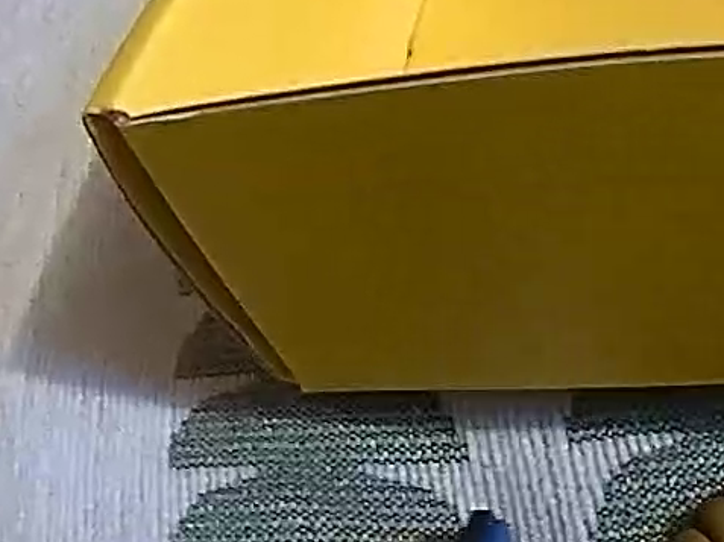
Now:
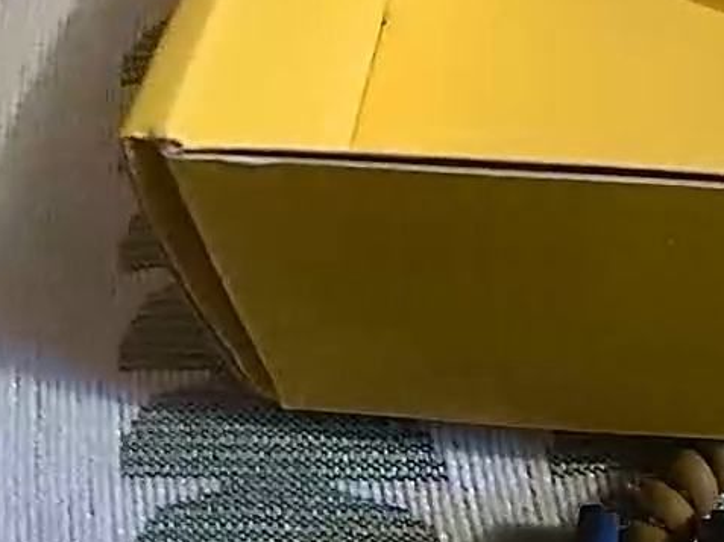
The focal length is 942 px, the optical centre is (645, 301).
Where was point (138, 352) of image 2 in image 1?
[193, 363]
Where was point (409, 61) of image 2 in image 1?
hidden
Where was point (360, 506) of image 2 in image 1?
[385, 488]
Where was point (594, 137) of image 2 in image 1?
hidden
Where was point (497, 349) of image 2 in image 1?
[456, 293]
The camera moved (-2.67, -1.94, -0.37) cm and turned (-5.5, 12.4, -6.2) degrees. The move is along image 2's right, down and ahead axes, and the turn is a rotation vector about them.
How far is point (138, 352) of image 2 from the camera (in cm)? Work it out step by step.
Match in image 1: (193, 363)
Lens distortion: too large to triangulate
Depth ≈ 12.1 cm
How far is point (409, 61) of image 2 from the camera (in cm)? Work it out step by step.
Match in image 1: hidden, so can't triangulate
Depth ≈ 14.7 cm
